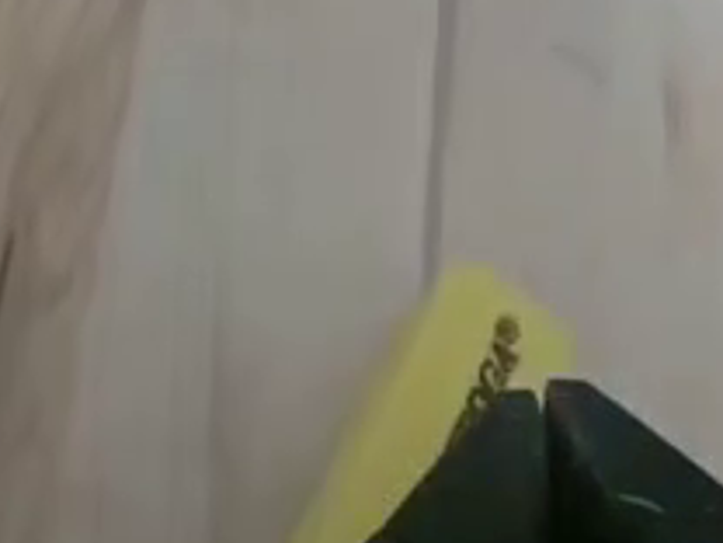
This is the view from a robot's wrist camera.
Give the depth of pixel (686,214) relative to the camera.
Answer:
~7.3 in
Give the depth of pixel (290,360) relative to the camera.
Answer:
~5.7 in
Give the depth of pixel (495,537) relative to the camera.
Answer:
~2.9 in
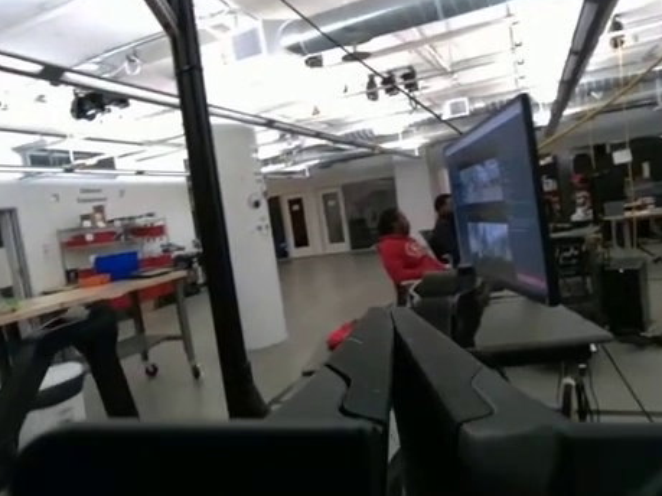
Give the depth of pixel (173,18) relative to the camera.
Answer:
~27.3 in
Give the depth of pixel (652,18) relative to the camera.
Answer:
~168.0 in
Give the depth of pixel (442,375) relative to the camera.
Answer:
~2.8 in
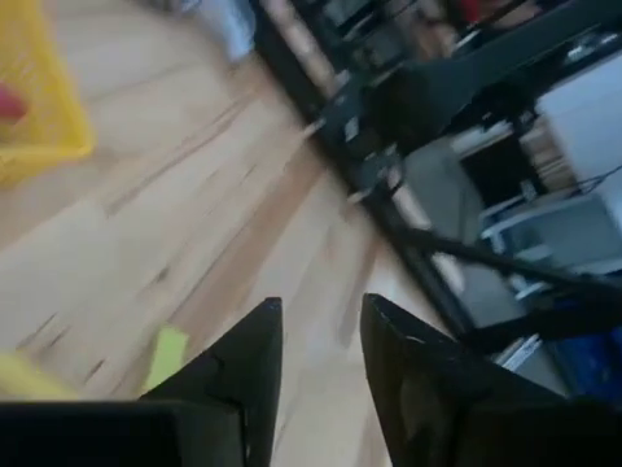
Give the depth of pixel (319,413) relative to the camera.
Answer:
~14.1 in
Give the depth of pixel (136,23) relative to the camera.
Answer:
~14.4 in
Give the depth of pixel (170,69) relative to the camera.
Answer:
~14.9 in
